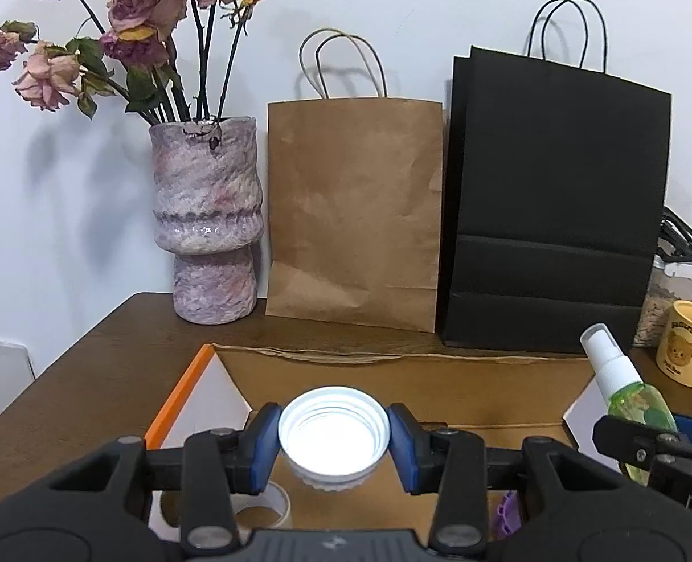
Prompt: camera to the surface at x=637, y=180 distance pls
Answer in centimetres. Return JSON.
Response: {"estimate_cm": 38.9}

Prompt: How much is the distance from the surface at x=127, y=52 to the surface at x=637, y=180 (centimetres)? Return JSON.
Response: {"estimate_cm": 54.1}

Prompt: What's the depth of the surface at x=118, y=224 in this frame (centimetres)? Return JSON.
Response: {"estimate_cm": 59.0}

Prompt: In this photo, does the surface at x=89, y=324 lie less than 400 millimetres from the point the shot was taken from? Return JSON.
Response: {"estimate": false}

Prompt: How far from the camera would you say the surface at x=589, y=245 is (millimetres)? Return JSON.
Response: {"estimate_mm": 422}

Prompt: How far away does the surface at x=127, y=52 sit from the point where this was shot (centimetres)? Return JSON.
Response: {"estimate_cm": 31.4}

